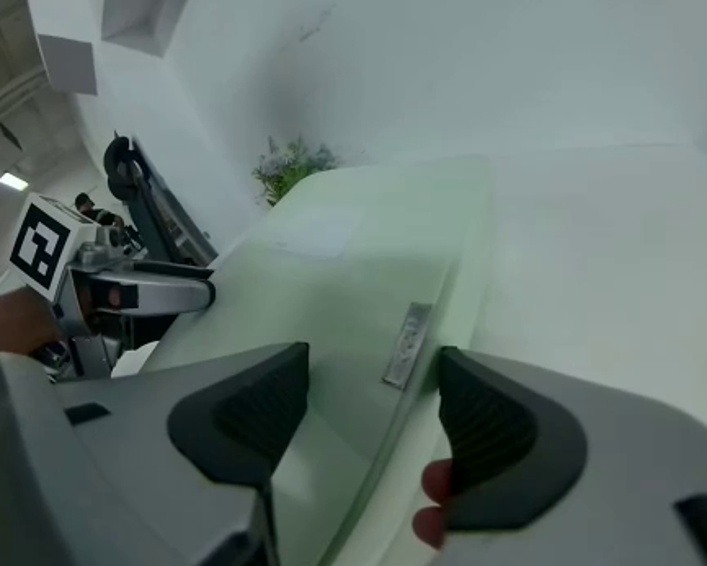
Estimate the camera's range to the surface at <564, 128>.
about 204 millimeters
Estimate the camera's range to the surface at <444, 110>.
about 274 millimeters
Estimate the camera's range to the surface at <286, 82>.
about 361 millimeters
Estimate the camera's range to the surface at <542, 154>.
about 242 millimeters
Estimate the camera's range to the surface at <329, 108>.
about 366 millimeters
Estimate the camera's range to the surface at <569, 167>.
about 209 millimeters
